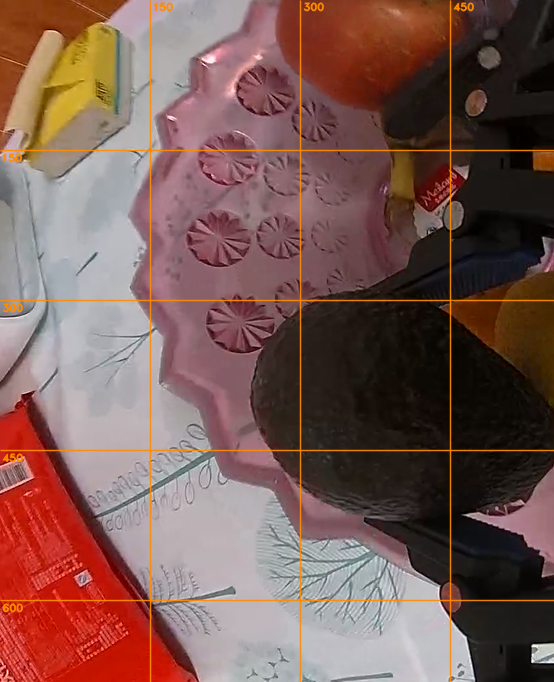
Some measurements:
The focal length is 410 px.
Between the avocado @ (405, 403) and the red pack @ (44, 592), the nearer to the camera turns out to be the avocado.
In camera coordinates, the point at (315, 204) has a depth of 7.7in.
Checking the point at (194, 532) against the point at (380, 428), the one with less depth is the point at (380, 428).
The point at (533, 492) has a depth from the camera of 4.3in.
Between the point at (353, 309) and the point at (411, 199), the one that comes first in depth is the point at (353, 309).
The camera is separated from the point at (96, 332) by 11.4in.
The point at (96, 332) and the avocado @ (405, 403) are 10.7in apart.
